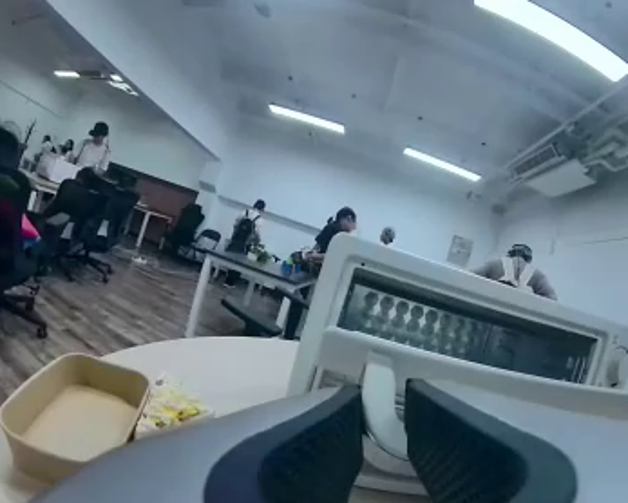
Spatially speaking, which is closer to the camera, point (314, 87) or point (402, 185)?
point (314, 87)

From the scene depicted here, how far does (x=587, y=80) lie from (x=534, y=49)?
2.028 ft

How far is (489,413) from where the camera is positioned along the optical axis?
0.062 metres

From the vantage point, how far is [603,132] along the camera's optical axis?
1663 mm

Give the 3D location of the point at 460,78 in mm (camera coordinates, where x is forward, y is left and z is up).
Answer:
(2482, -1564, 1994)

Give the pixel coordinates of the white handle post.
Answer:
(382, 418)

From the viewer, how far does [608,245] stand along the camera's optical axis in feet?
6.152

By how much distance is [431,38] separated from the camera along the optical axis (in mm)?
2139

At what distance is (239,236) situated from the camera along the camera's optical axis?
14.171 ft

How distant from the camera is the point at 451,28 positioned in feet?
6.435

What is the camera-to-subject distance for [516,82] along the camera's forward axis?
2045mm

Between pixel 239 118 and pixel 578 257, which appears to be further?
pixel 239 118

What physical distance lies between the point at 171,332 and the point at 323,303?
7.730 ft

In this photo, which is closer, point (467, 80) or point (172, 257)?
point (467, 80)

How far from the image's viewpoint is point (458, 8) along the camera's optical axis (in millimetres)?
1724

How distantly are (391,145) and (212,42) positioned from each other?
10.722 ft

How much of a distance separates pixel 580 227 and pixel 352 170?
12.222 feet

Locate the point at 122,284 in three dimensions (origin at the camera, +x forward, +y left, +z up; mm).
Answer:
(2742, 2054, -344)
